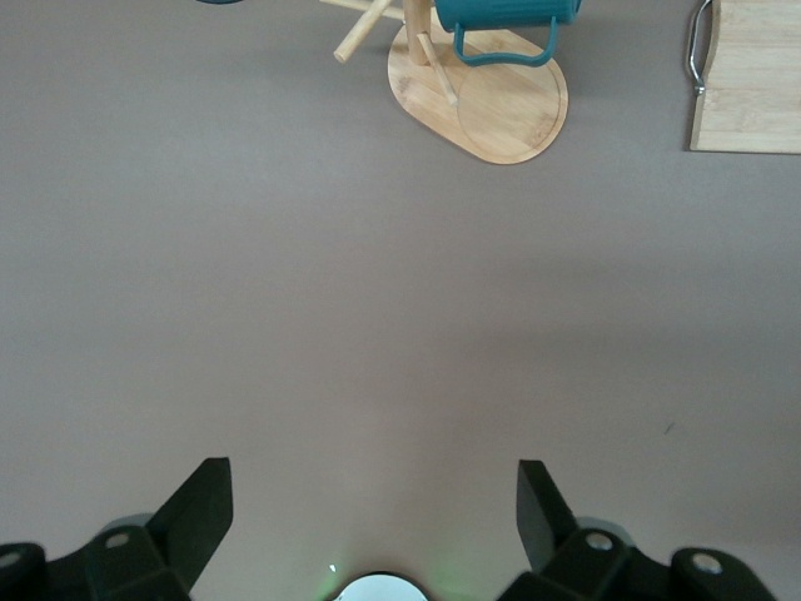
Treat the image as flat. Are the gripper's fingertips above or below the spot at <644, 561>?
above
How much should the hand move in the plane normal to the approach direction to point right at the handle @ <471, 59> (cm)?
right by 7 cm, up by 24 cm
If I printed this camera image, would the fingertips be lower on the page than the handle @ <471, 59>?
yes
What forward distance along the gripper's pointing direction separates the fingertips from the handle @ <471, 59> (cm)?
26 cm
